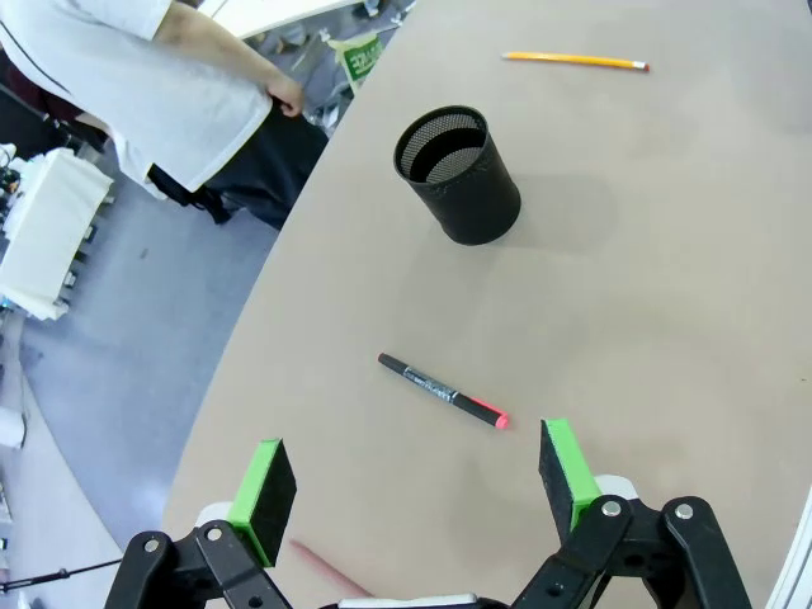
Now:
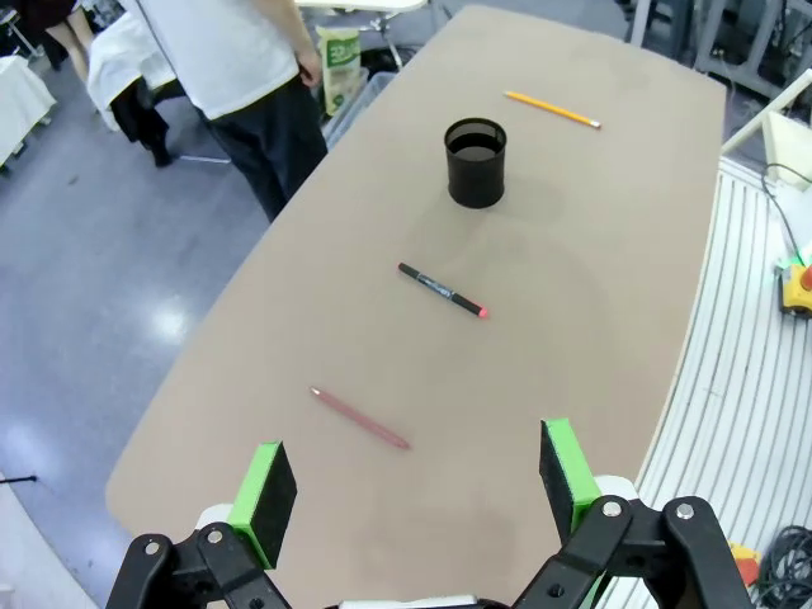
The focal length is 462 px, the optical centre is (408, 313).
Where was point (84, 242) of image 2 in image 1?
[163, 314]
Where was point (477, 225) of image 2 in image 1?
[486, 268]
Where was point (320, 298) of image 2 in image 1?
[293, 414]
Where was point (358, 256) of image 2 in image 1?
[332, 348]
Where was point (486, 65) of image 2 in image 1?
[476, 27]
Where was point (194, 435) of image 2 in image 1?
hidden
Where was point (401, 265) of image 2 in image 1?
[382, 357]
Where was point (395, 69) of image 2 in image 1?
hidden
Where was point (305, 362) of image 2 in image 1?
hidden
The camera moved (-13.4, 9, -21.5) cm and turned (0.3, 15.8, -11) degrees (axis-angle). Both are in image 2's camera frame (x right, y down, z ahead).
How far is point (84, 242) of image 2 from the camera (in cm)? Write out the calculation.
In image 1: (163, 314)
Lens distortion: too large to triangulate
Depth ~ 209.1 cm
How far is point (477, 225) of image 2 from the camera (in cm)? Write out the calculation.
In image 1: (486, 268)
Lens distortion: small
Without the rotation = (486, 268) rotated by (-0.3, -15.8, 11) degrees = (365, 274)
Shift in x = 365 - 477 = -112 px
Pixels from centre = 365 - 408 = -43 px
Depth = (focal length * move right - pixels from centre * move ahead) / shift = (462 * (-13.4) - (-43) * (-21.5)) / (-112) = (-6190.8 - 924.5) / (-112) = -7115.3 / (-112) = 63.5 cm
